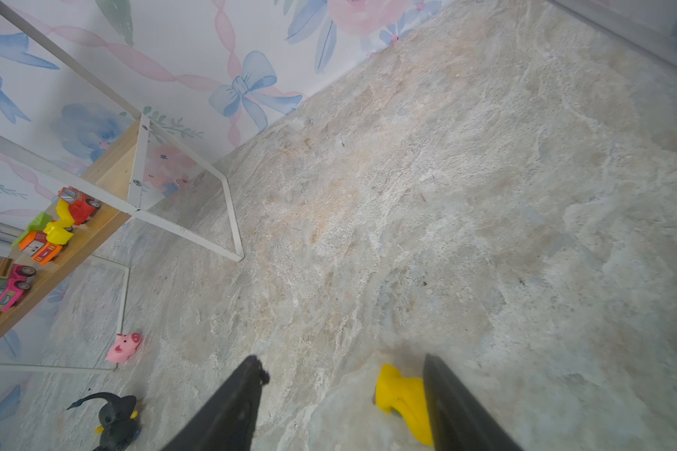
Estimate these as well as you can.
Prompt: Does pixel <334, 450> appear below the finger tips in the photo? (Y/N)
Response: Y

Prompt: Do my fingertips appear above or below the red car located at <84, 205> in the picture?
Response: below

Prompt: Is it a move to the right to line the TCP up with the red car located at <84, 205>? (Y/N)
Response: N

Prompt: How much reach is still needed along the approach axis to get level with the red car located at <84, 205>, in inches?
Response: 8

